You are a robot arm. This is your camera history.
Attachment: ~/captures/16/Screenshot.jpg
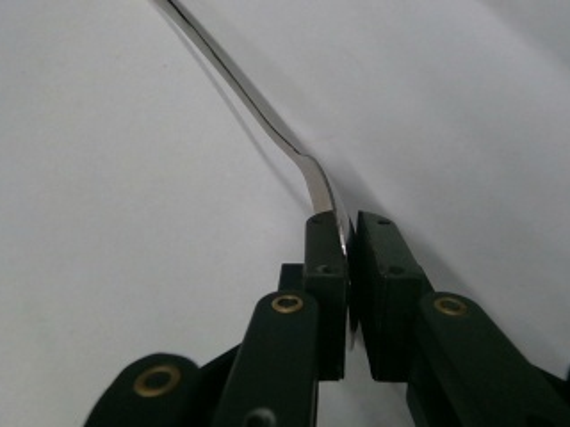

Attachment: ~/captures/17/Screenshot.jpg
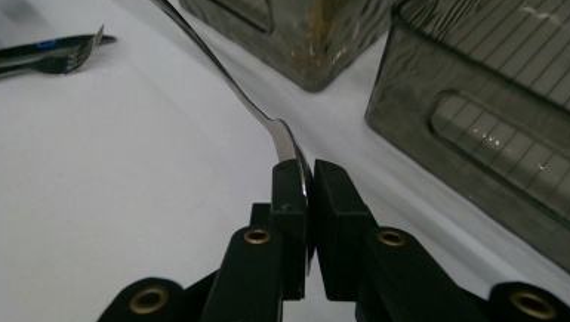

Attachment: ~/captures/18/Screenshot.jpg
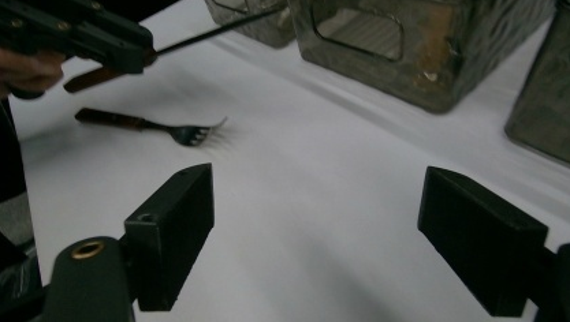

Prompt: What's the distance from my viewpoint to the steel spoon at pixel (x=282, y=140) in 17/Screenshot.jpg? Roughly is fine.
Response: 10 cm

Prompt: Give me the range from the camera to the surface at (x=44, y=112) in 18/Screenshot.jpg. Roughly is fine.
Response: 36 cm

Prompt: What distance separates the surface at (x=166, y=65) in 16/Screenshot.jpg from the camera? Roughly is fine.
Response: 15 cm

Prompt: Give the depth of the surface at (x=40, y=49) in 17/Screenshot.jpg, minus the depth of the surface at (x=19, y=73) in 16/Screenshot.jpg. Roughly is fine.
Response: 7 cm

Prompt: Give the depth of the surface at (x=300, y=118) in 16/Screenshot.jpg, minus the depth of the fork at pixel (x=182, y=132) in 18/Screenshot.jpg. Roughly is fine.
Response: -12 cm

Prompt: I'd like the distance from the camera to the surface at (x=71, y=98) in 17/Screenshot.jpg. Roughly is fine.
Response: 23 cm

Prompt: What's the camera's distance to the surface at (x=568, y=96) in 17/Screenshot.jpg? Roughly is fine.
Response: 20 cm

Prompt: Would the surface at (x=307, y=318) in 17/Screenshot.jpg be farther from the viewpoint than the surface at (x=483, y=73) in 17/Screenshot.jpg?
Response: Yes

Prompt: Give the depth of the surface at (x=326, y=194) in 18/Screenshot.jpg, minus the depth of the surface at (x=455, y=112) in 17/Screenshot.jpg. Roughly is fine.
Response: 4 cm

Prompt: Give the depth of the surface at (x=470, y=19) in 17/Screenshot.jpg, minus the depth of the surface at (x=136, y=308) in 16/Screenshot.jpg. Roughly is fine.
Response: 11 cm

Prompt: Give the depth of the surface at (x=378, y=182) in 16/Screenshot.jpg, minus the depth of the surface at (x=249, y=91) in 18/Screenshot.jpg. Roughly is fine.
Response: -16 cm

